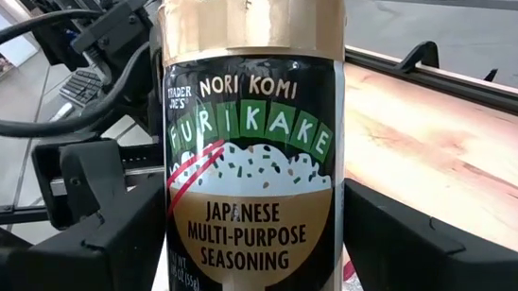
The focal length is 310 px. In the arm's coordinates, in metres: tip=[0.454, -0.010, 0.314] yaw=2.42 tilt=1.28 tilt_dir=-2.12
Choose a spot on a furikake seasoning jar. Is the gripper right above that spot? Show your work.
Furikake seasoning jar: pixel (251, 145)
Where the gripper would land: (255, 190)
Gap right in the image ≈ 0.013 m
Gap up in the image ≈ -0.014 m, after correcting for the viewing angle (in raw pixels, the point is above the landing spot)
Image right, in the arm's axes = (cos(yaw), sin(yaw)) = (cos(2.42), sin(2.42)) = (-0.751, 0.661)
Image up, in the arm's axes = (-sin(yaw), cos(yaw)) = (-0.661, -0.751)
Move = gap right × image right + gap up × image up = 0.013 × (-0.751, 0.661) + (-0.014) × (-0.661, -0.751) = (-0.001, 0.019) m
New position = tip + move = (0.454, -0.010) + (-0.001, 0.019) = (0.453, 0.009) m
Distance to move = √((-0.001)² + 0.019²) = 0.019 m
Lined up (within 0.02 m)? 0.019 < 0.02, so yes
